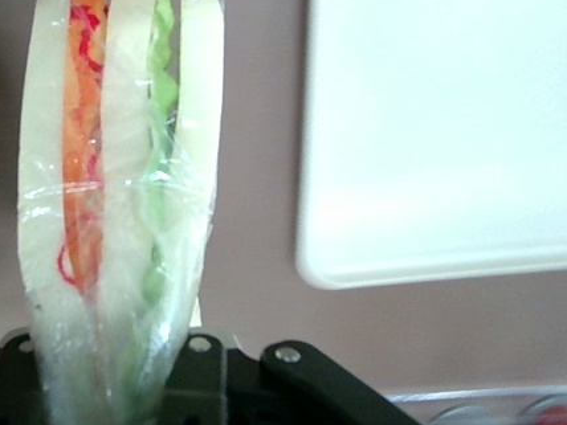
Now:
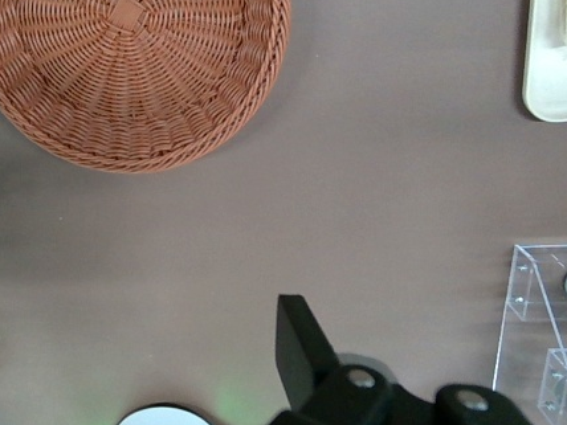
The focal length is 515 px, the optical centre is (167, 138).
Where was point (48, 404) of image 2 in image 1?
out of view
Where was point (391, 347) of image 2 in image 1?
out of view
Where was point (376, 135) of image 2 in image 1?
hidden
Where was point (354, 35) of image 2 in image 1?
hidden
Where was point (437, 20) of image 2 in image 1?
hidden
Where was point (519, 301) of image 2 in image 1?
out of view
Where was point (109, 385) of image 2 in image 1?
out of view
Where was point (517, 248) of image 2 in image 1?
hidden
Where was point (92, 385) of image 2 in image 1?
out of view
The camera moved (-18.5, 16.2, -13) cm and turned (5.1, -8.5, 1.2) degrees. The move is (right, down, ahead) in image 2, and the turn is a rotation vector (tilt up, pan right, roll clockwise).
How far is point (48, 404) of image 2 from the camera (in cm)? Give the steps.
In image 1: out of view, so can't triangulate
Estimated depth ~ 67.7 cm
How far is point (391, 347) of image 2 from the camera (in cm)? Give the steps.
In image 1: out of view, so can't triangulate
Estimated depth ~ 60.8 cm
